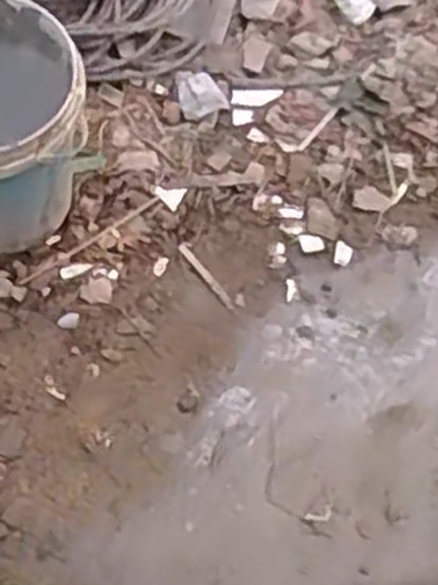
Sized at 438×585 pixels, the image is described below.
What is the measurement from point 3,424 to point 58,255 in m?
0.32

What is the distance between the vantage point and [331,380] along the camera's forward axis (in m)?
1.52

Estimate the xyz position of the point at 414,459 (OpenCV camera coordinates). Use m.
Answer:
(0.313, 0.270, 1.453)

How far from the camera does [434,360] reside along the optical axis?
1550 millimetres

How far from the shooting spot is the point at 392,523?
138.9cm

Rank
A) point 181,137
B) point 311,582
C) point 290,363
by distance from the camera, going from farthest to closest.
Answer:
point 181,137 → point 290,363 → point 311,582

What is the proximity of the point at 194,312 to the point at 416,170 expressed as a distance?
506 mm

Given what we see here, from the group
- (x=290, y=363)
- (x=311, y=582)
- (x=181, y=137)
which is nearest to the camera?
(x=311, y=582)

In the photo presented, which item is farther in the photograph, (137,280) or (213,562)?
(137,280)

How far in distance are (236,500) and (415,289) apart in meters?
0.50

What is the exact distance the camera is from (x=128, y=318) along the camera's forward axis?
1539 millimetres

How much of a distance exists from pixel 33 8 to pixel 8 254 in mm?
424

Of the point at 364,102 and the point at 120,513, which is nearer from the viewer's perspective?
the point at 120,513

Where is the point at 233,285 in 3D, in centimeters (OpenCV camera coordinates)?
(2.5, -1.1, 158.0)

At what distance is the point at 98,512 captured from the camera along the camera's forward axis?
54.45 inches

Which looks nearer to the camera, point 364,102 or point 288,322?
point 288,322

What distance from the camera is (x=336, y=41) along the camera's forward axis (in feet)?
5.94

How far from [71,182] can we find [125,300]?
0.25m

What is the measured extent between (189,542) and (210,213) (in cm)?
60.0

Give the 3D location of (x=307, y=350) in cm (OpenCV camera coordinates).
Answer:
(15.0, 10.1, 153.8)

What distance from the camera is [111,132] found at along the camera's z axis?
1.68m

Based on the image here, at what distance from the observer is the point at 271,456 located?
1.43 m

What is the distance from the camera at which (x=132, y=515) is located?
1.38 metres
